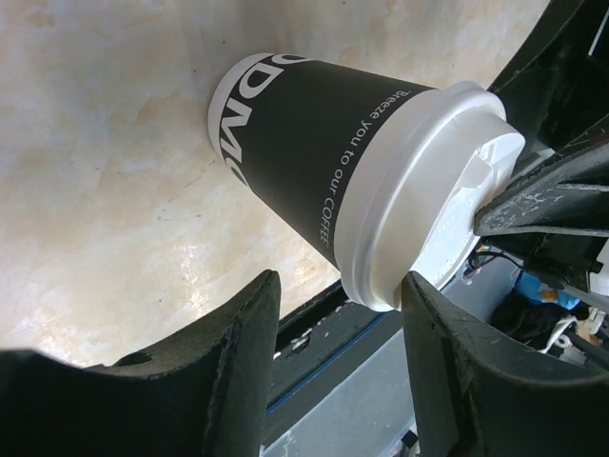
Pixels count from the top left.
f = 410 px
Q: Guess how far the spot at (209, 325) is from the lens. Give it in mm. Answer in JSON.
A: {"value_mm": 97}
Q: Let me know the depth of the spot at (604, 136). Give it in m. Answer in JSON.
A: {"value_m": 0.143}
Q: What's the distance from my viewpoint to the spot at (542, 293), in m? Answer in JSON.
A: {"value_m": 0.858}
